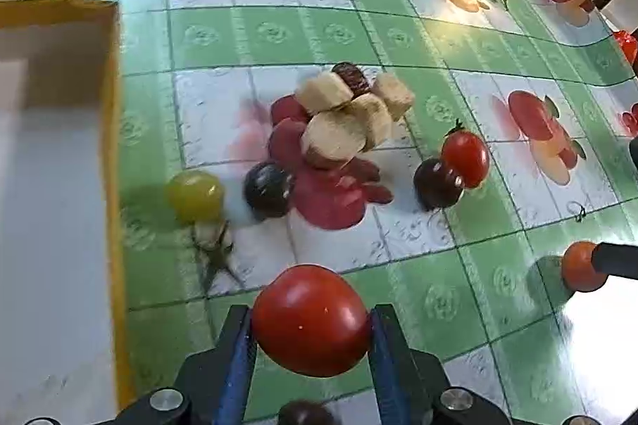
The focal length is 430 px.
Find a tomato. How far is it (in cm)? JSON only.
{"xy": [310, 321], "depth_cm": 10.5}
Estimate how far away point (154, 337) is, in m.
0.173
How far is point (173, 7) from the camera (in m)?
0.263
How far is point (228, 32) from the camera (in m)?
0.265
